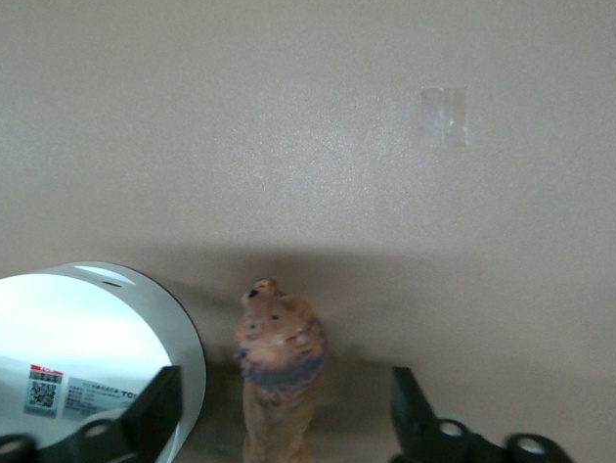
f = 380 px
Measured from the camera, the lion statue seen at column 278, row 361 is 11.9 cm away.
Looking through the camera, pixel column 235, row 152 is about 19.0 cm away.
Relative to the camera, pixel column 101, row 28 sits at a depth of 18.8 cm.
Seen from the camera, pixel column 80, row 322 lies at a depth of 16.1 cm.
